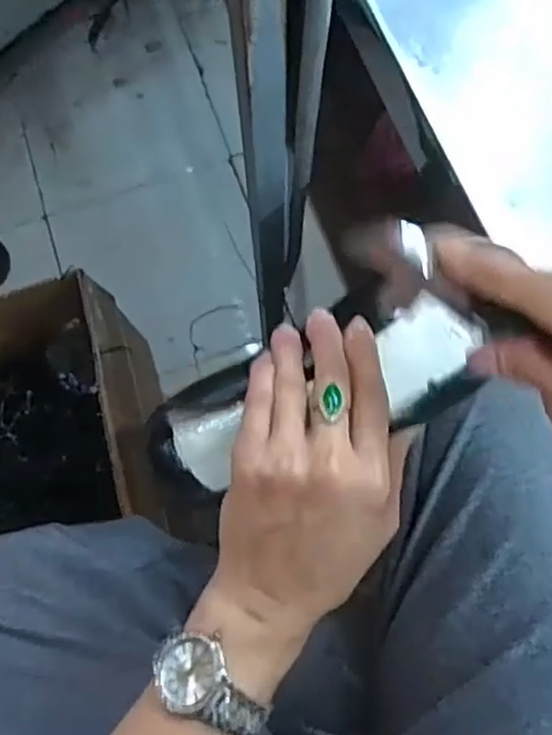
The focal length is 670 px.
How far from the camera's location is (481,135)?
1.665 feet

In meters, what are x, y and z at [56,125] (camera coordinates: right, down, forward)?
(-0.470, -0.520, 1.387)

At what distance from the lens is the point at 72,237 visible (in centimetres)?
134.0

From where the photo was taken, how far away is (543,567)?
1.431 ft

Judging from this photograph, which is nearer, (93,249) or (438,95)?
(438,95)

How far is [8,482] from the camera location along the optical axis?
38.55 inches

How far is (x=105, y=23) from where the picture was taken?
142.9 cm

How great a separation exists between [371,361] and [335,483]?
7.3 cm

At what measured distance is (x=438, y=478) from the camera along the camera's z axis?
1.536 ft

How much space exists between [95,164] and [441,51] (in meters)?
0.998

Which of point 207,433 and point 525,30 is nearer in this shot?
point 207,433

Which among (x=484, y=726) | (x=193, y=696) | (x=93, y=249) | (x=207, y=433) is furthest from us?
(x=93, y=249)

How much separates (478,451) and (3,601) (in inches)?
13.47

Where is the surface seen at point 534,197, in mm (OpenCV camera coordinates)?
(199, -131, 496)

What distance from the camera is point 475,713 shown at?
423 mm

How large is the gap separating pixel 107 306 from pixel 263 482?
0.741 meters

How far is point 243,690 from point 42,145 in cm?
132.7

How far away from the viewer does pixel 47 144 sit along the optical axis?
1375mm

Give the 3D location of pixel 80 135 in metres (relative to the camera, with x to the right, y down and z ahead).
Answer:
(-0.418, -0.497, 1.384)

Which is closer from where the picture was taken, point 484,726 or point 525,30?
point 484,726

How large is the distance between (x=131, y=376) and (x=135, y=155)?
1.898 ft

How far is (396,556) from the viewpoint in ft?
1.602

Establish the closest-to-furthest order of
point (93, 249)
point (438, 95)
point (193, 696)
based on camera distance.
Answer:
point (193, 696), point (438, 95), point (93, 249)
